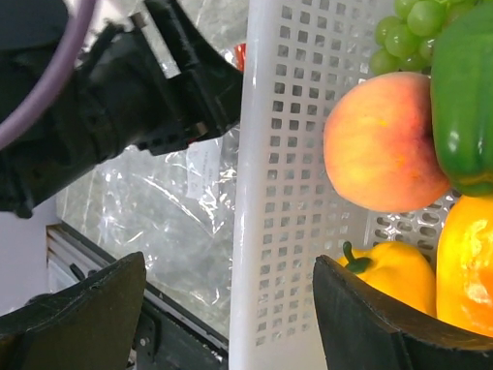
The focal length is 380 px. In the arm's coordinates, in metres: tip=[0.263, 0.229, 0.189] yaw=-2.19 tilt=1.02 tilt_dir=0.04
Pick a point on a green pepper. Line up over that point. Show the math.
Green pepper: at (487, 58)
Going straight down, the gripper lands at: (405, 218)
Gap right in the picture ≈ 0.061 m
Gap up in the picture ≈ 0.083 m
Picture right, in the arm's axes = (cos(yaw), sin(yaw)) = (cos(-2.19), sin(-2.19)) = (-0.580, -0.814)
Picture up, in the arm's axes = (-sin(yaw), cos(yaw)) = (0.814, -0.580)
Move = gap right · picture right + gap up · picture up = 0.061 · (-0.580, -0.814) + 0.083 · (0.814, -0.580) = (0.032, -0.098) m
Target = tip + move = (0.263, 0.229) + (0.032, -0.098) = (0.295, 0.131) m
Distance to move = √(0.032² + (-0.098)²) = 0.103 m
Lined up already (within 0.02 m)? 0.103 ≥ 0.02, so no
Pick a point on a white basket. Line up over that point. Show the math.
White basket: at (311, 39)
Going straight down, the gripper lands at: (405, 218)
Gap right in the picture ≈ -0.035 m
Gap up in the picture ≈ 0.113 m
Picture right, in the arm's axes = (cos(yaw), sin(yaw)) = (cos(-2.19), sin(-2.19)) = (-0.580, -0.814)
Picture up, in the arm's axes = (-sin(yaw), cos(yaw)) = (0.814, -0.580)
Move = gap right · picture right + gap up · picture up = -0.035 · (-0.580, -0.814) + 0.113 · (0.814, -0.580) = (0.112, -0.037) m
Target = tip + move = (0.263, 0.229) + (0.112, -0.037) = (0.375, 0.192) m
Distance to move = √(0.112² + (-0.037)²) = 0.118 m
Lined up already (within 0.02 m)? 0.118 ≥ 0.02, so no
